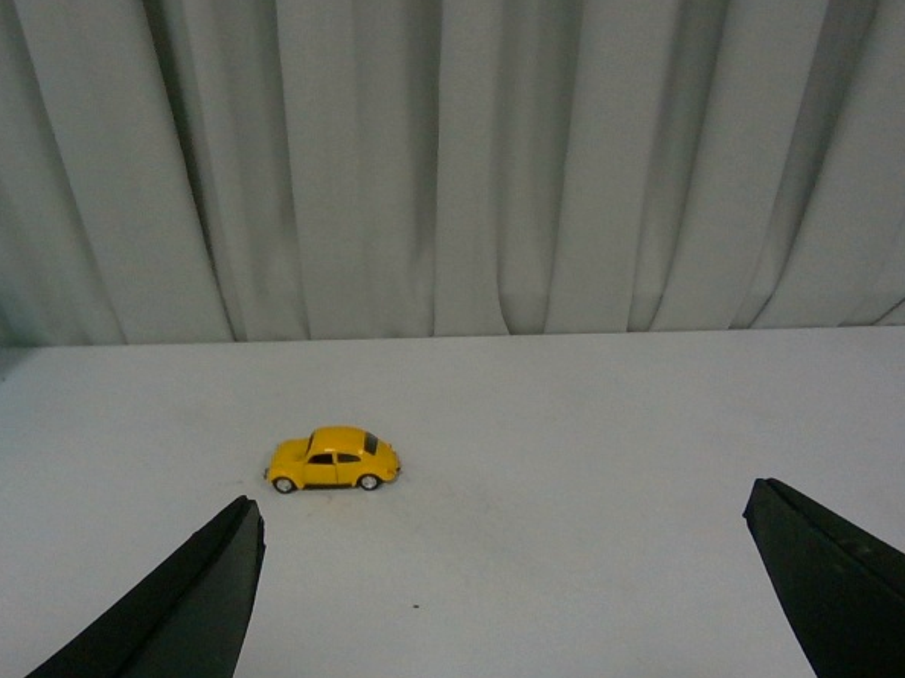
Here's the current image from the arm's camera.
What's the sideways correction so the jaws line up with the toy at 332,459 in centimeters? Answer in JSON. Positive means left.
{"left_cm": 8.1}
